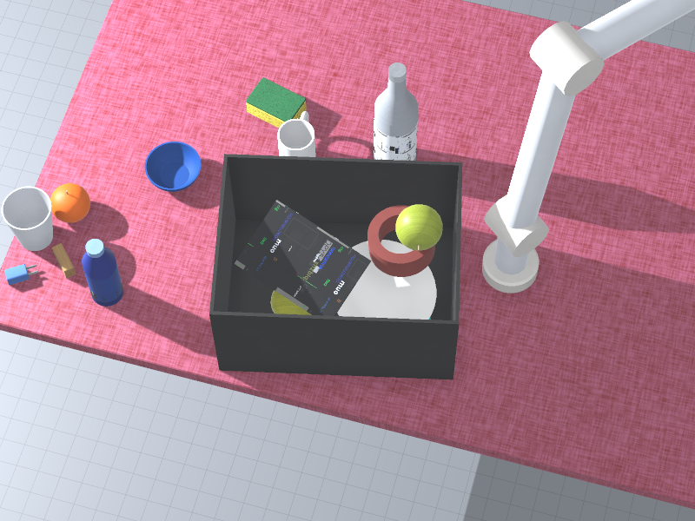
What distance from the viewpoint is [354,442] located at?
379.7 centimetres

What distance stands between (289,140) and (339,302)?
16.18 inches

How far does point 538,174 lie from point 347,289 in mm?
380

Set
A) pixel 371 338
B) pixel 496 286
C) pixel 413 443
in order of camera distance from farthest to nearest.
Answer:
pixel 413 443
pixel 496 286
pixel 371 338

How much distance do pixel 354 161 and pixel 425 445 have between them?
97.9 centimetres

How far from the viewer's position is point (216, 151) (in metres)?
3.27

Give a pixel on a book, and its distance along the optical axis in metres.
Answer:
[302, 261], 2.979 metres

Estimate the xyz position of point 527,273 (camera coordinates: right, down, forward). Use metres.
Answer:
(0.313, 0.023, 3.108)

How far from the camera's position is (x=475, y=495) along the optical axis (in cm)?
373.9

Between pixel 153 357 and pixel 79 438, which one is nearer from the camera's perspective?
pixel 153 357

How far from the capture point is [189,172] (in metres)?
3.24

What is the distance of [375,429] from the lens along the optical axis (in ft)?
12.50

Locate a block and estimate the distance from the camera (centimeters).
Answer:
(63,260), 313.7 centimeters

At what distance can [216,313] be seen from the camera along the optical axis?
9.425 feet

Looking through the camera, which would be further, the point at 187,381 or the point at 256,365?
the point at 187,381

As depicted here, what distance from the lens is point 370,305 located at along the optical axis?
3.04 meters

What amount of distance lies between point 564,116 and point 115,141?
94.8cm

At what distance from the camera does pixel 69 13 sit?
4316 millimetres

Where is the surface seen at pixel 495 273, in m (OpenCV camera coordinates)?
(0.257, 0.022, 3.110)
